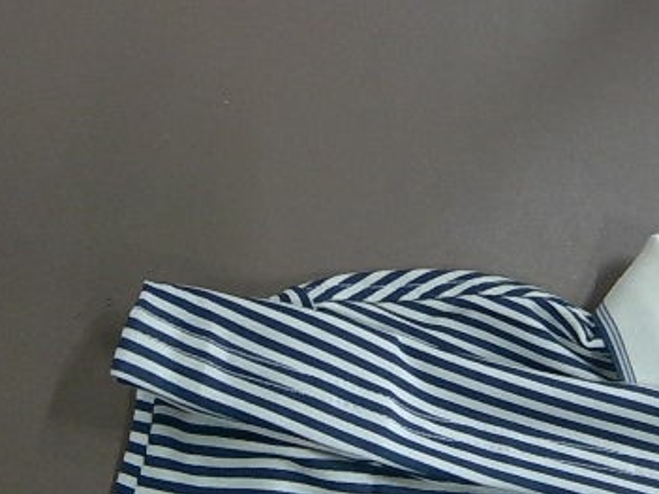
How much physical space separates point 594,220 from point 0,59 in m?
0.23

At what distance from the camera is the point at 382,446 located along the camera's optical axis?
27.7cm

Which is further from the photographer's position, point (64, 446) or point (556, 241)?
point (556, 241)

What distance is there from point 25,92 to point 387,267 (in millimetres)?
139

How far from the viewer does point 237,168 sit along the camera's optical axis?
12.10 inches

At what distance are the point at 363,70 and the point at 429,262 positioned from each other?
0.08 m

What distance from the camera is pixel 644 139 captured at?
1.173 ft

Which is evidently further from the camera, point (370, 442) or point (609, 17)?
point (609, 17)

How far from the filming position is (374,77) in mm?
332

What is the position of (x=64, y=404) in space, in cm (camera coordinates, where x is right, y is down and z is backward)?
(-8.1, 4.8, -27.1)

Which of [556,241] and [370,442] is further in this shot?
[556,241]

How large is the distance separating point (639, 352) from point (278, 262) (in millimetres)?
133

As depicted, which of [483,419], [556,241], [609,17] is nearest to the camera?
[483,419]

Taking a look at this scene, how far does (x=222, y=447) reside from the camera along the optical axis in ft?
0.91

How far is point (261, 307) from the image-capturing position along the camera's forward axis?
0.919 feet

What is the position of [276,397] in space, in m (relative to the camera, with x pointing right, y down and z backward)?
(-0.016, 0.046, -0.271)

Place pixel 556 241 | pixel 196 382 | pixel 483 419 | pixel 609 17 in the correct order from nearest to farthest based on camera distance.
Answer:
pixel 196 382
pixel 483 419
pixel 556 241
pixel 609 17

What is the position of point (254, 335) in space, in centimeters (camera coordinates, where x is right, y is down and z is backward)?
(-2.3, 2.8, -27.6)

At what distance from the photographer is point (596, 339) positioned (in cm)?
31.4

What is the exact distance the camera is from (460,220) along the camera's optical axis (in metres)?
0.33

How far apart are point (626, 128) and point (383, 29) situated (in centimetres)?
10.9

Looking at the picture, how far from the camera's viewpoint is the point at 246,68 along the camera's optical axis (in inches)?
12.57

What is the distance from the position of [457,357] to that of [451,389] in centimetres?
1.1
